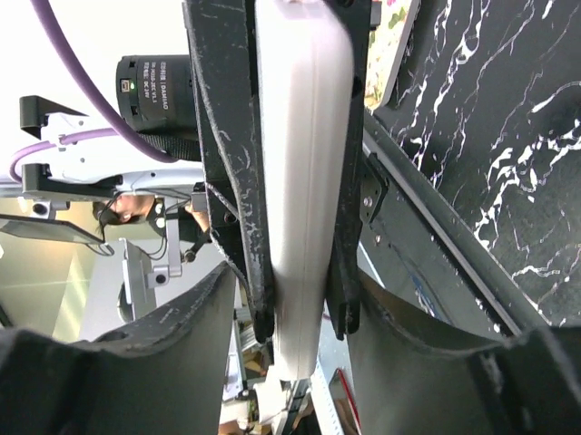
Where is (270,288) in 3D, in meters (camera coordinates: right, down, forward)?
(-0.006, 0.018, 0.096)

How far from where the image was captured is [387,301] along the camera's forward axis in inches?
3.80

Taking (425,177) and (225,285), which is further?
(425,177)

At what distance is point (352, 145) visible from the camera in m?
0.115

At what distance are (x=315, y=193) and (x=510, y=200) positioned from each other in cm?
28.3

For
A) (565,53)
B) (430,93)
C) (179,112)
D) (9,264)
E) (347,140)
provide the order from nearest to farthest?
1. (347,140)
2. (179,112)
3. (565,53)
4. (430,93)
5. (9,264)

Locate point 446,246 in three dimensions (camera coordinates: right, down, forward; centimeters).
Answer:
(16.3, 2.7, 38.0)

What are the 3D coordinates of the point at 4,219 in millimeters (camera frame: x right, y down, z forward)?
(-618, -4, 749)

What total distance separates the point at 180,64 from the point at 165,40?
1.714ft

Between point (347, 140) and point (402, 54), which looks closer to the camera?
point (347, 140)

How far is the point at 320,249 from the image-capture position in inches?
3.60

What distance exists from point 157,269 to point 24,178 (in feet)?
1.814

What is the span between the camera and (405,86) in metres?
0.432

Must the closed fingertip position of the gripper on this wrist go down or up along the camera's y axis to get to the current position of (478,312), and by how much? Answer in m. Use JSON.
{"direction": "down", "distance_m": 0.067}

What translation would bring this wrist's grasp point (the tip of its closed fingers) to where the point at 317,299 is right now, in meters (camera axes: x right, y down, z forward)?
(0.008, 0.003, -0.046)

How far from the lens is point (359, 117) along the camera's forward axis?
124 millimetres

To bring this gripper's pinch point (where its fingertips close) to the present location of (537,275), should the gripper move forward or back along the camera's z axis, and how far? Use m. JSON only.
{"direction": "forward", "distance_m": 0.128}

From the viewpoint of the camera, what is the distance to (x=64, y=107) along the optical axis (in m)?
0.363

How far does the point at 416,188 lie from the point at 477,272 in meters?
0.125

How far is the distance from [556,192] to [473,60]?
0.150m

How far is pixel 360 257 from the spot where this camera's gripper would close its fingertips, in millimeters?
422

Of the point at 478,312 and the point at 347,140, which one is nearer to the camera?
the point at 347,140

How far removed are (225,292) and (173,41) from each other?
67.3 centimetres

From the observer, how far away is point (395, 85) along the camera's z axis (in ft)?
1.488

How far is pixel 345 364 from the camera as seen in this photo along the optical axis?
0.631 metres

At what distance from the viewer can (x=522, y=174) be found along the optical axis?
286 mm

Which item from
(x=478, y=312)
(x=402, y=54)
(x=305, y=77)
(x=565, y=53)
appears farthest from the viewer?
(x=402, y=54)
